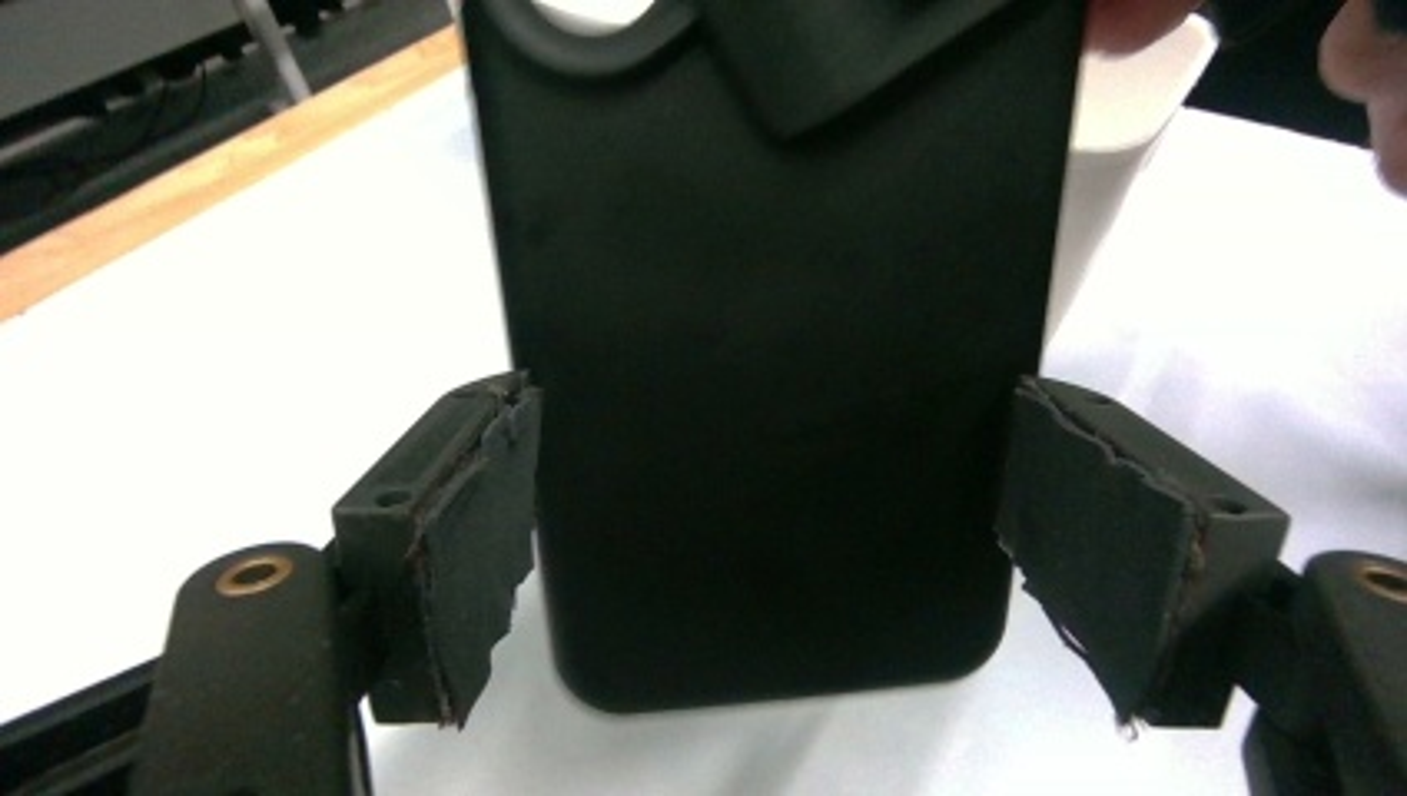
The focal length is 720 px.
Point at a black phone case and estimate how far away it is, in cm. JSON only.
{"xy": [774, 167], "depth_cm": 9.3}
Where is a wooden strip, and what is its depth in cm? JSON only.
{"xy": [111, 230], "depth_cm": 38.2}
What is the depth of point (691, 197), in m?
0.103
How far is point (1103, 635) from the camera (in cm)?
7.9
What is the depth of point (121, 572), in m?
0.225
